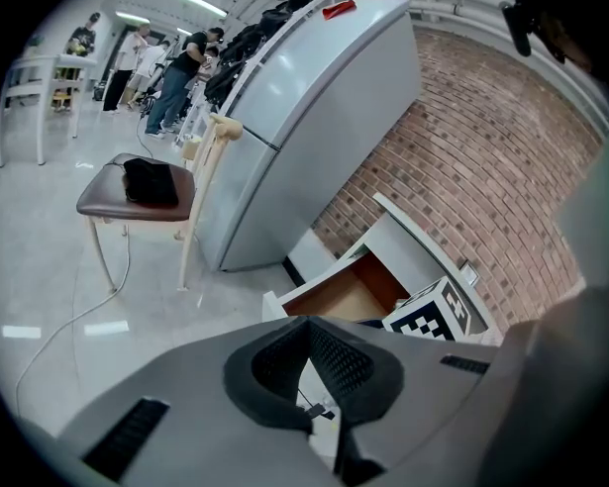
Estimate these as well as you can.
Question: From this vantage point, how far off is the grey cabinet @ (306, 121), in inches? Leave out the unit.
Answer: 15.9

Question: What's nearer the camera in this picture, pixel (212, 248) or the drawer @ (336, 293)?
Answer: drawer @ (336, 293)

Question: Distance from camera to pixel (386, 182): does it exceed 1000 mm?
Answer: No.

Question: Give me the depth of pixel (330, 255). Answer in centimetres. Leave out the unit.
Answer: 93.9

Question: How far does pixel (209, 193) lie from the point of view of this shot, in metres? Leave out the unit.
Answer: 0.653

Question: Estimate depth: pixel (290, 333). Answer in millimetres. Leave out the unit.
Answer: 85

